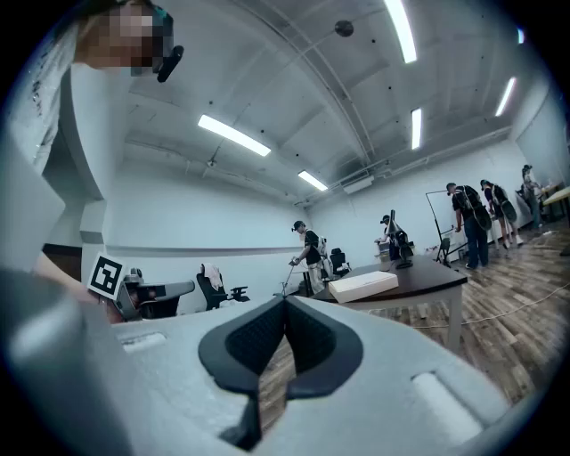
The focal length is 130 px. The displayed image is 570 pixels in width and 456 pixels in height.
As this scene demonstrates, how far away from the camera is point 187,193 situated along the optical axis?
250.1 centimetres

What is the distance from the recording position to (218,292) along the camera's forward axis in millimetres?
1953

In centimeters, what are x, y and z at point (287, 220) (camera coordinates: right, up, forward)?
(5.1, 31.8, 458.7)

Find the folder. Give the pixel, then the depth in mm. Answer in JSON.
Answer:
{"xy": [363, 286], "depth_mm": 582}

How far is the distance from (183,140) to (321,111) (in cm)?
271.9

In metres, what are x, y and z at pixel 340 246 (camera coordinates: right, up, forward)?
(1.967, -0.593, 4.604)

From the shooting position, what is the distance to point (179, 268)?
211.2cm

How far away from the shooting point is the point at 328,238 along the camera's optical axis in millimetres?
4959

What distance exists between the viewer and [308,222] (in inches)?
215.67

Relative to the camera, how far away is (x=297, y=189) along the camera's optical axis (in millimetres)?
4594

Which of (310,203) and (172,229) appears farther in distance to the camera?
(310,203)

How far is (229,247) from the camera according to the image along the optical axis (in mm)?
2951

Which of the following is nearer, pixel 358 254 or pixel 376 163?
pixel 376 163

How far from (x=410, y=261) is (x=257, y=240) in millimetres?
3221

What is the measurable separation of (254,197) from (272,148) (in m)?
1.57

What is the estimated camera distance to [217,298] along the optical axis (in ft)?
5.55

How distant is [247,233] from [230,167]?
168.0 cm

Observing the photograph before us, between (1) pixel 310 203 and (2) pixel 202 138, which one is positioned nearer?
(2) pixel 202 138
